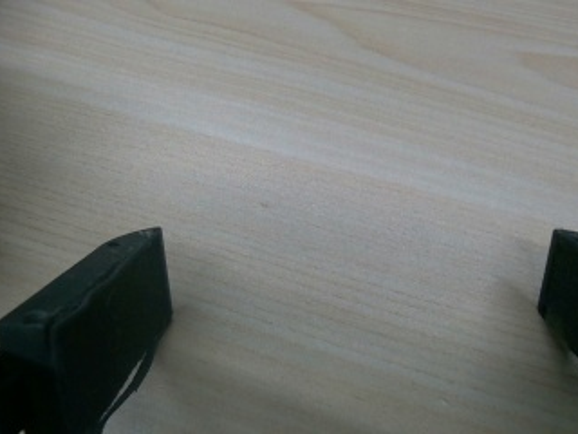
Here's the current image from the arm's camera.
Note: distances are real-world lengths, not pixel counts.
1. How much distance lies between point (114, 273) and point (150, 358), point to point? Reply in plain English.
My estimate is 3.9 centimeters.
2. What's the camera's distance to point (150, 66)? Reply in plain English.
About 14.3 centimeters.
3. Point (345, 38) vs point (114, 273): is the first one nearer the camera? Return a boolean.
false
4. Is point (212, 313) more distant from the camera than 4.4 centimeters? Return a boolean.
true
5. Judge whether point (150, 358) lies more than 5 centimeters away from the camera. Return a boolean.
true
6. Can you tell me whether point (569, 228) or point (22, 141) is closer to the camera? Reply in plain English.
Going with point (569, 228).
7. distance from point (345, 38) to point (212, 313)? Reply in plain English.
Around 10.8 centimeters.
